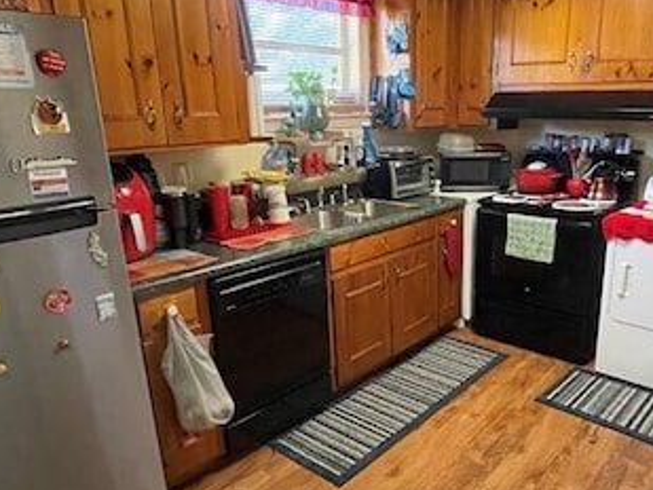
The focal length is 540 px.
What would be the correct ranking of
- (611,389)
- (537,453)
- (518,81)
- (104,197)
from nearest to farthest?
1. (104,197)
2. (537,453)
3. (611,389)
4. (518,81)

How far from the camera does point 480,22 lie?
3.22 meters

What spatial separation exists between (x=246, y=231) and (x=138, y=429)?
99 centimetres

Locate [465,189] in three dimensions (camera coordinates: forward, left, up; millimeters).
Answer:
(3267, -896, 345)

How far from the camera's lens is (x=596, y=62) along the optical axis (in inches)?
109

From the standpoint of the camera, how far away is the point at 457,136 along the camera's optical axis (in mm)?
3513

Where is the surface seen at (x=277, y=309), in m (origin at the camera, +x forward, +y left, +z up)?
(2.25, 0.18, -0.27)

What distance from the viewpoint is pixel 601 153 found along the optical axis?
3.00 m

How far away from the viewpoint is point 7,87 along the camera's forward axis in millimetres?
1426

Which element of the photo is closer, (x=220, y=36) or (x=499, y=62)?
(x=220, y=36)

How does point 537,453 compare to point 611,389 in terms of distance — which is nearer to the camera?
point 537,453

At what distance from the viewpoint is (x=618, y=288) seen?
2.55 meters

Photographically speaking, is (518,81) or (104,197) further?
(518,81)

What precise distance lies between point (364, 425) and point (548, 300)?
1262 millimetres

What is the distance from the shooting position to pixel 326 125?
2.88 meters

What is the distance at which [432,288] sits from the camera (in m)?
3.05

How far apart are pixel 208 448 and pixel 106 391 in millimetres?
637

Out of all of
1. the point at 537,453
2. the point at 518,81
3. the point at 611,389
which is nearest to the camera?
the point at 537,453

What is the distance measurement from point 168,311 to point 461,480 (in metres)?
1.29

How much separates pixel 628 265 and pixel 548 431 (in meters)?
0.93

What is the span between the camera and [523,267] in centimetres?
291

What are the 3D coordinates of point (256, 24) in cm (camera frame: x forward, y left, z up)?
(282, 31, 110)

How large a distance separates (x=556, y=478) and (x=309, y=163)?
1.95m
